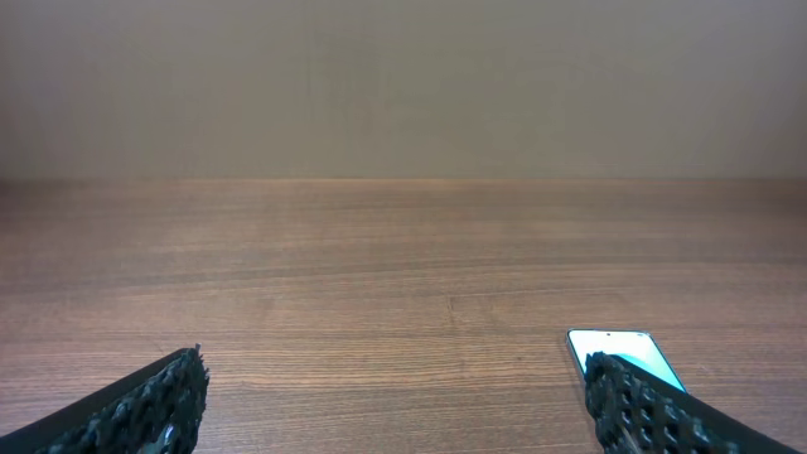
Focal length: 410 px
the phone distance (gripper tips):
30.5 cm
